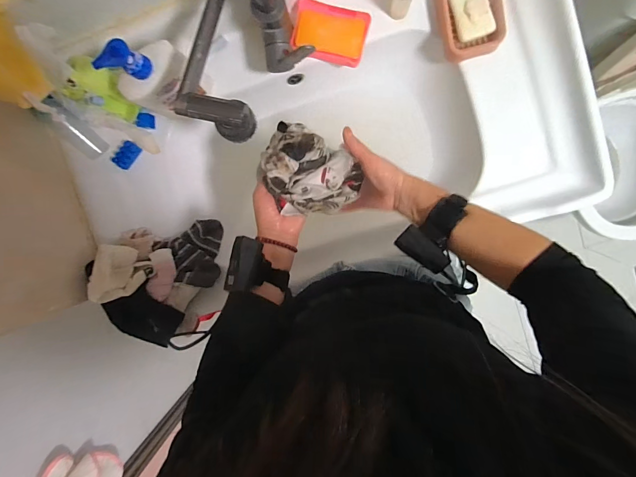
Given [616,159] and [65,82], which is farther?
[616,159]

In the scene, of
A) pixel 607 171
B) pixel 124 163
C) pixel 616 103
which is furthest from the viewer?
pixel 616 103

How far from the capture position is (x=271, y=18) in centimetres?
47.4

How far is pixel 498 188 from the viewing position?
58.2cm

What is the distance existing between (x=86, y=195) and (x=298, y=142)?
42.0 centimetres

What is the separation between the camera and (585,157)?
528 mm

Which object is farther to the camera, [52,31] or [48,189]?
[48,189]

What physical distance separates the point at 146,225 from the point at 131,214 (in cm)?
3.1

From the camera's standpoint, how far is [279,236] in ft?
1.599

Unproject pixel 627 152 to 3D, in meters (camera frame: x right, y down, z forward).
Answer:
(0.990, -0.274, 1.106)

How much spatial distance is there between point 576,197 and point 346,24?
45.1 cm

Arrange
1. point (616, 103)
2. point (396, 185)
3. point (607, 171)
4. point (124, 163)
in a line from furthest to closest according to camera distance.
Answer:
point (616, 103) → point (124, 163) → point (607, 171) → point (396, 185)

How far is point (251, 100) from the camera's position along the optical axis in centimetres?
62.0

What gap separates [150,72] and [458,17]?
455mm

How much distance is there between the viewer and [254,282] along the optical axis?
439 mm

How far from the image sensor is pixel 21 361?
0.650 metres

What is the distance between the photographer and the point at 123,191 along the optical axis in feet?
2.051

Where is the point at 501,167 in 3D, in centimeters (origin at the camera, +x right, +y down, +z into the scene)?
(30.6, -11.9, 57.7)

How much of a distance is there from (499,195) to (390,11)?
34.8cm

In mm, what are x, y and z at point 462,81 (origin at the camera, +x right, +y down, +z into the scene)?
(236, -256, 565)

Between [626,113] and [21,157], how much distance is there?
1544 millimetres

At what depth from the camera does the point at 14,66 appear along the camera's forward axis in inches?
15.03

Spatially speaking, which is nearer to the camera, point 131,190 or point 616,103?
point 131,190
